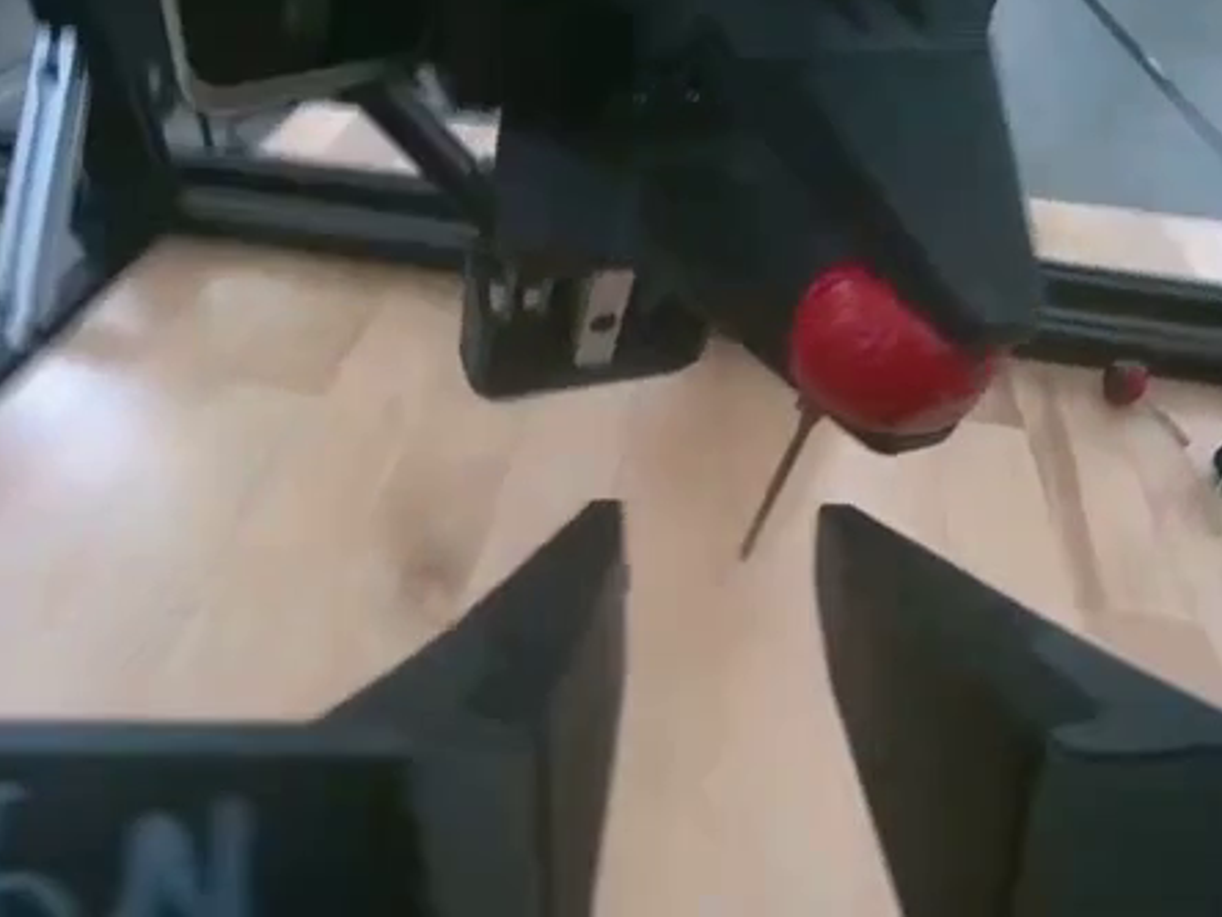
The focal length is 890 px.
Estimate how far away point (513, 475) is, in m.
0.390
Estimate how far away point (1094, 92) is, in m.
3.281
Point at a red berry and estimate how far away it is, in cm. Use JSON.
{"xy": [882, 370], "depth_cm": 9.8}
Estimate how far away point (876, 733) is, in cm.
8.8
